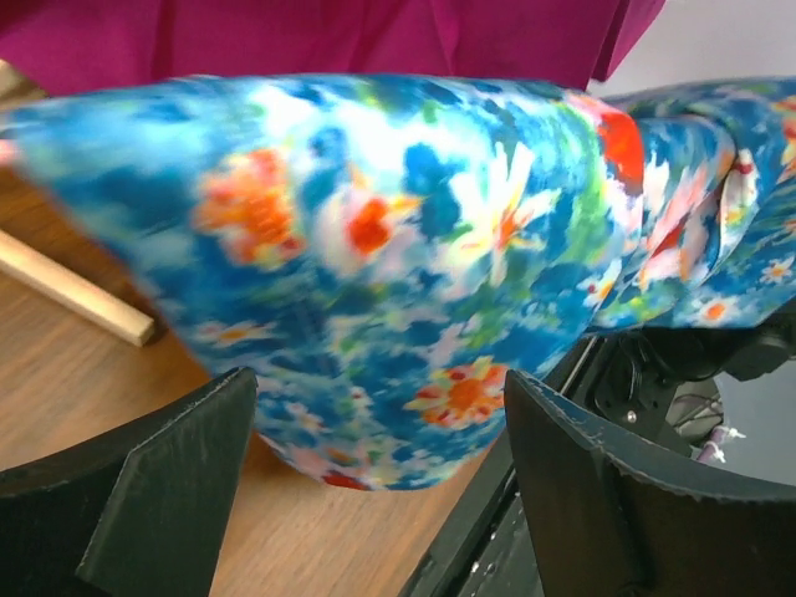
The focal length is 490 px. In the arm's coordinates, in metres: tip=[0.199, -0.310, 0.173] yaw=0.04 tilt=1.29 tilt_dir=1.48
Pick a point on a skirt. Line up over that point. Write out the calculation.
Skirt: at (411, 238)
Where the gripper would land: (361, 394)
Error right in the picture ≈ -0.010 m (measured in the arm's xy plane; from this camera angle, the point appears right of the landing spot)
Error up in the picture ≈ 0.024 m
Picture right, in the arm's axes = (cos(yaw), sin(yaw)) = (cos(0.04), sin(0.04)) = (0.999, 0.040)
Picture up, in the arm's axes = (-sin(yaw), cos(yaw)) = (-0.040, 0.999)
Move = error right * picture right + error up * picture up = -0.010 * (0.999, 0.040) + 0.024 * (-0.040, 0.999) = (-0.011, 0.024) m
Goal = tip + move = (0.199, -0.310) + (-0.011, 0.024) = (0.188, -0.286) m
Length of the move = sqrt((-0.011)^2 + 0.024^2) = 0.026 m
Lined up before moving (within 0.02 m)? 0.026 >= 0.02, so no
